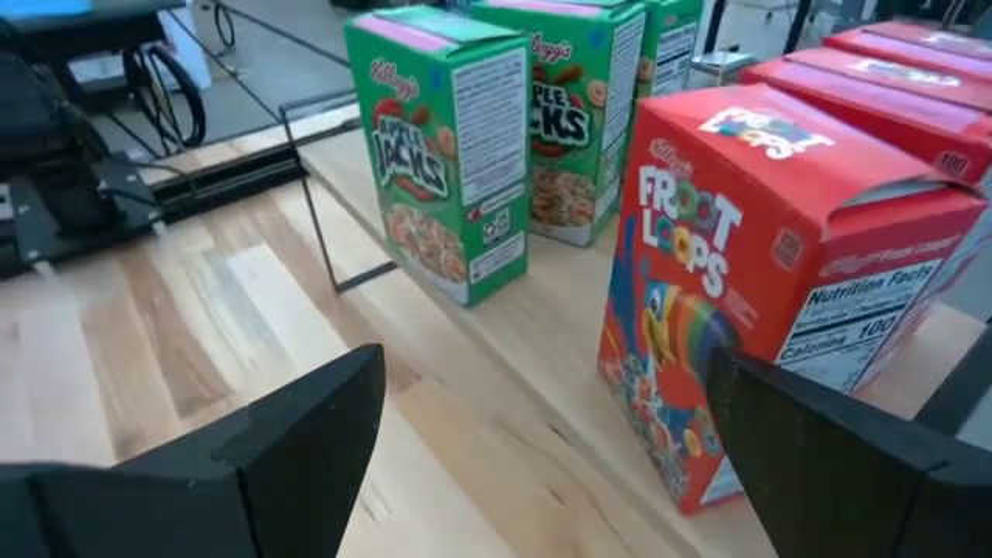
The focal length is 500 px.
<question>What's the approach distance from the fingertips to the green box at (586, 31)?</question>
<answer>14.7 cm.</answer>
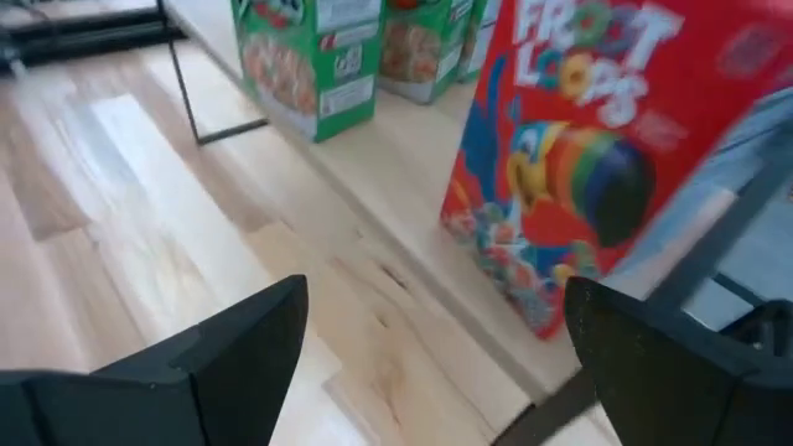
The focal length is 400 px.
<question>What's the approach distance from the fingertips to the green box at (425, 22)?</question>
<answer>15.5 cm.</answer>
